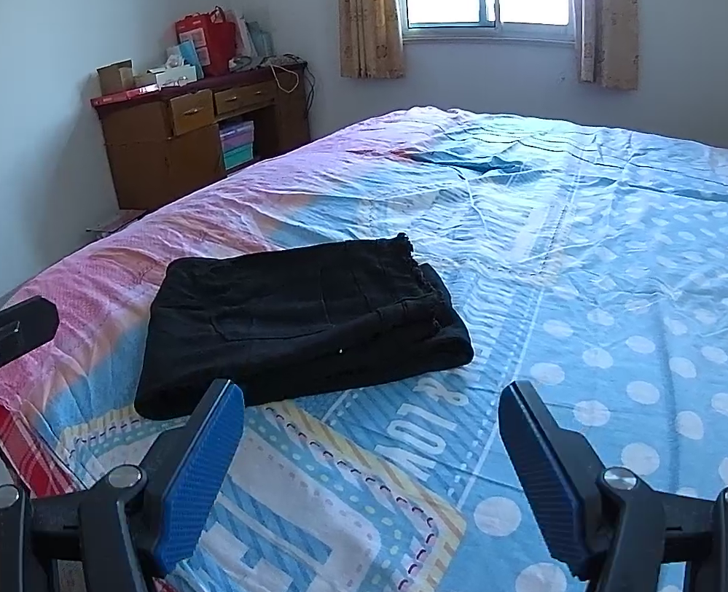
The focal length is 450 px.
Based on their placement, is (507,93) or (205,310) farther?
(507,93)

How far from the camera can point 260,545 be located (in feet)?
0.867

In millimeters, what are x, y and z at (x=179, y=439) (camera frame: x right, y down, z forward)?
(-40, 32, 89)

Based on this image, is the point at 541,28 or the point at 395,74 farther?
the point at 395,74

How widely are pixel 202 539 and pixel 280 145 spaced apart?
2434 millimetres

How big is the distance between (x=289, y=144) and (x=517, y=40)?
1.422m

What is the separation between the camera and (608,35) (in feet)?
5.258

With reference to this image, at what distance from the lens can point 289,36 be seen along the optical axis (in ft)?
7.963

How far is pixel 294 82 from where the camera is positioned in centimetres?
237.5

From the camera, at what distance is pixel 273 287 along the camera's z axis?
0.461 metres

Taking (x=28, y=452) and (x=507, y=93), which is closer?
(x=28, y=452)

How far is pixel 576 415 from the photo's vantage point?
32.1 centimetres

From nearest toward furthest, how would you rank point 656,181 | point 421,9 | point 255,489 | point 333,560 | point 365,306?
point 333,560, point 255,489, point 365,306, point 656,181, point 421,9

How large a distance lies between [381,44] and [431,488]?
2.398m

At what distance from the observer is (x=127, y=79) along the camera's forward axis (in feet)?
5.885

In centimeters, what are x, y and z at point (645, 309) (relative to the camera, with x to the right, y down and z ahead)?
(30.9, 1.9, 42.4)

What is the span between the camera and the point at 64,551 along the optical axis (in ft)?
0.200

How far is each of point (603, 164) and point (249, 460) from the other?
0.950 meters

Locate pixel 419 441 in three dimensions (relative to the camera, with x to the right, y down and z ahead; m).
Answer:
(0.041, 0.110, 0.324)

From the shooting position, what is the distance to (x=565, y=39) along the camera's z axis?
1827 millimetres

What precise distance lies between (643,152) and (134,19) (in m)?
2.457

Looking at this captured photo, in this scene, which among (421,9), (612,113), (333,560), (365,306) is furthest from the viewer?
(421,9)

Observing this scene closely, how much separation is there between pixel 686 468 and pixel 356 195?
24.83 inches
